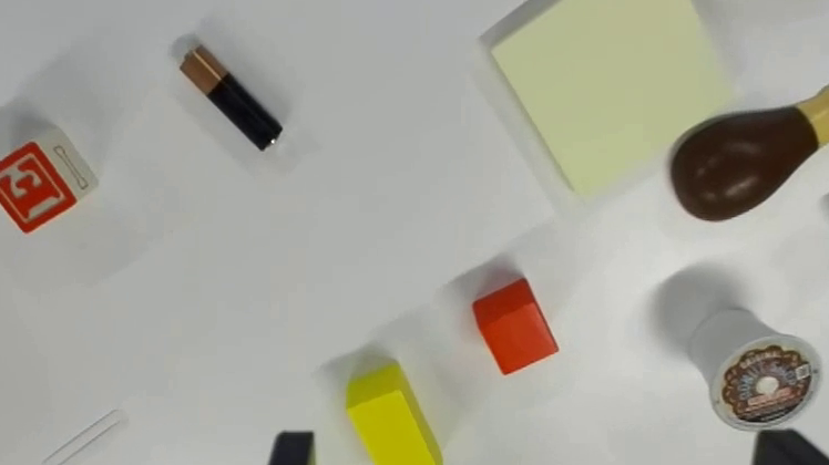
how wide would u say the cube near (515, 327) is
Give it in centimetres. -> 2.8 centimetres
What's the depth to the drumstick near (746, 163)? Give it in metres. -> 0.351 metres
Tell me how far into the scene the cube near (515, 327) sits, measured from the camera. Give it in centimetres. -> 36.9 centimetres
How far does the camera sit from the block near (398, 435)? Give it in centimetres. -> 39.8 centimetres
